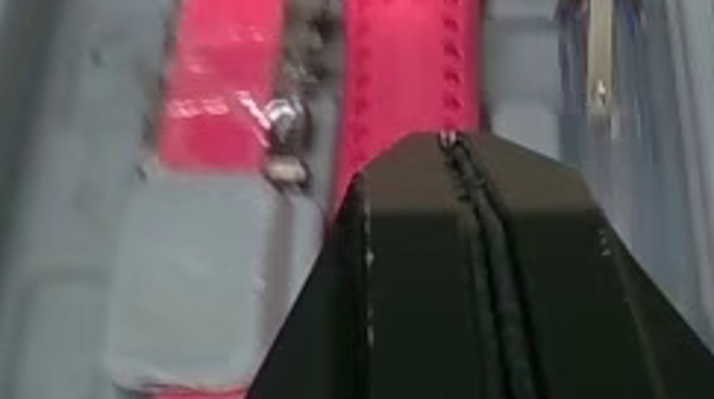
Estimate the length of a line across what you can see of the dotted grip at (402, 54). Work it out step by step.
Actual size ≈ 2.0 cm
Edge pixels: (348, 53), (477, 56)
Apparent size = √((477 − 348)² + (56 − 53)²) = 129 px
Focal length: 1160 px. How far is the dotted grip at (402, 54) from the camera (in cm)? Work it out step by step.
Depth = focal length × actual size ÷ apparent size = 1160 × 2.0 ÷ 129 = 18.0 cm
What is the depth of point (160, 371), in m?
0.151
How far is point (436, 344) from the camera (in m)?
0.065
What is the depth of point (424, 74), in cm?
17.2
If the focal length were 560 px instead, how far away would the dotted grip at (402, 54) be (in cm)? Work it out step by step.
Depth = focal length × actual size ÷ apparent size = 560 × 2.0 ÷ 129 = 8.7 cm
